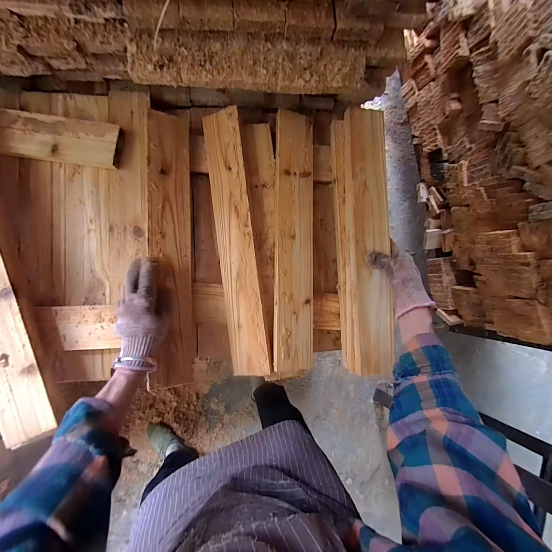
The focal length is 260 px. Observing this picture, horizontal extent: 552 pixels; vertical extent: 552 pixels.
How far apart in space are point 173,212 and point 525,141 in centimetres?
86.2

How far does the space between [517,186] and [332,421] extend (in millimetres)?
1066

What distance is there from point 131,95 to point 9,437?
0.592 metres

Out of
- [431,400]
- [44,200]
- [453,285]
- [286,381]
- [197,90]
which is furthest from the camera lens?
[286,381]

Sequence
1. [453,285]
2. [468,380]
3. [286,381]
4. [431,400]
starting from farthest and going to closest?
1. [468,380]
2. [286,381]
3. [453,285]
4. [431,400]

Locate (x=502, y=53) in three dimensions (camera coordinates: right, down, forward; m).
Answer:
(0.568, -0.558, 0.644)

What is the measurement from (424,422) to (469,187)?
0.779 meters

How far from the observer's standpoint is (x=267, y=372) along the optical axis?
45.1 centimetres

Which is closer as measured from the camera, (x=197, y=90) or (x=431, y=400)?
(x=431, y=400)

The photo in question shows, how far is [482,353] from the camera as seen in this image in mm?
1237

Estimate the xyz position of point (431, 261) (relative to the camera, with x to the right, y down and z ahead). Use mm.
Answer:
(597, -57, 983)

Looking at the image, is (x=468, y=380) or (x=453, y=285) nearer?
(x=453, y=285)

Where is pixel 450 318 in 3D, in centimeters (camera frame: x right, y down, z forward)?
(63.0, 15.4, 92.8)

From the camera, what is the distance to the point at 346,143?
0.497 m

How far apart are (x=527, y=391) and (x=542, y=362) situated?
16.4cm

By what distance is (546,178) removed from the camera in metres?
0.601

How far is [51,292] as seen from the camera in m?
0.440

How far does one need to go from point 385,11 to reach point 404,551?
0.593m

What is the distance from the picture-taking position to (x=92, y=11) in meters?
0.345

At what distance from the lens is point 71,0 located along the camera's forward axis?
1.096 ft

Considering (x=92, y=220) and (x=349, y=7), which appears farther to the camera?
(x=92, y=220)

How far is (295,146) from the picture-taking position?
488 mm

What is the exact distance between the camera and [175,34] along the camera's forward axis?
385mm
